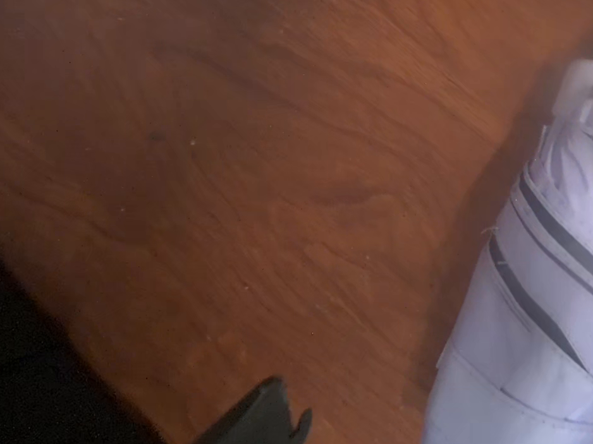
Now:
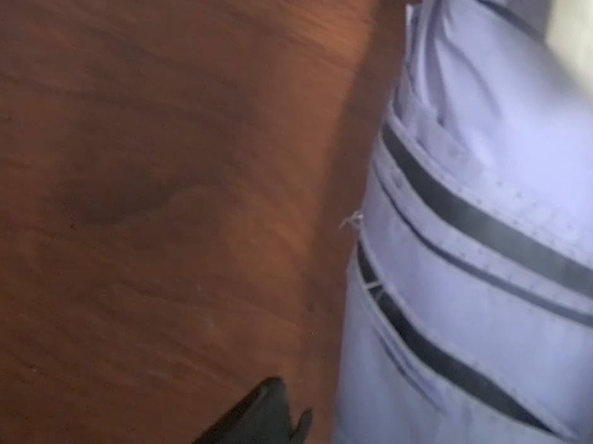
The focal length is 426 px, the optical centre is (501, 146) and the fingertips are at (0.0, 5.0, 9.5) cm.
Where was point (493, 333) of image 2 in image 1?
[563, 300]
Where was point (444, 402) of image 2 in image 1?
[533, 330]
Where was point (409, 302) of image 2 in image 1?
[521, 275]
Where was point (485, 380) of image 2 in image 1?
[555, 326]
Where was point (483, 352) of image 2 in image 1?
[556, 309]
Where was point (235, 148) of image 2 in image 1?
[416, 177]
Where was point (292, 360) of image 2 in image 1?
[408, 319]
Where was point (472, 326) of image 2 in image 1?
[553, 293]
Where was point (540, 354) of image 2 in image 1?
[585, 319]
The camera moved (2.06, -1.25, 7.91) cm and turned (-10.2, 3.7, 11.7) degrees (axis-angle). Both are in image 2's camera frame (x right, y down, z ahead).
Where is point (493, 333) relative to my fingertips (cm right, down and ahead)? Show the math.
Match in image 1: (563, 300)
Lens distortion: small
With the camera's turn undone = (563, 300) rotated by (10.2, -3.7, -11.7) degrees = (554, 206)
Disparity in y = 206 - 333 = -127 px
Pixels from centre = 206 - 146 = 60 px
Depth = (focal length * move down - pixels from centre * move ahead) / disparity = (426 * (-1.25) - 60 * 7.91) / (-127) = (-532.5 - 474.6) / (-127) = -1007.1 / (-127) = 7.9 cm
Right of the camera ≈ -0.1 cm
Down from the camera ≈ 3.3 cm
From the fingertips = (right, down, depth) - fingertips = (-0.1, 3.3, 7.9) - (0.0, 5.0, 9.5) = (-0.1, -1.7, -1.6) cm
Would closing now pinch that exact spot? no
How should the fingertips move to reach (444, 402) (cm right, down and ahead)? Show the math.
Match in image 1: (533, 330)
Lens distortion: small
With the camera's turn undone = (533, 330) rotated by (10.2, -3.7, -11.7) degrees = (531, 239)
Disparity in y = 239 - 402 = -163 px
Pixels from centre = 239 - 146 = 93 px
Depth = (focal length * move down - pixels from centre * move ahead) / disparity = (426 * (-1.25) - 93 * 7.91) / (-163) = (-532.5 - 735.63) / (-163) = -1268.13 / (-163) = 7.8 cm
Right of the camera ≈ -1.0 cm
Down from the camera ≈ 4.4 cm
From the fingertips = (right, down, depth) - fingertips = (-1.0, 4.4, 7.8) - (0.0, 5.0, 9.5) = (-1.0, -0.6, -1.7) cm
Would closing now pinch that exact spot? maybe
